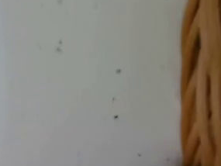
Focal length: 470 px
[request] depth of the spot at (4, 107)
[reply] 10.9 centimeters
[request] How far does the spot at (143, 67) sit from the spot at (4, 107)?
[reply] 3.8 centimeters
[request] Work out how far the spot at (61, 149) is from the camera's viewpoint.
[reply] 11.7 centimeters
[request] depth from camera for the spot at (124, 49)
[reply] 12.1 centimeters
[request] Find the real distance, not the image one, between the spot at (61, 149) and the spot at (173, 81).
[reply] 3.6 centimeters
[request] what's the real distance the spot at (124, 49) to the spot at (202, 87)
[reply] 2.2 centimeters
[request] At what distance from the camera does the spot at (63, 163) appear?
[reply] 11.7 centimeters
[request] Find the depth of the spot at (173, 81).
[reply] 13.0 centimeters
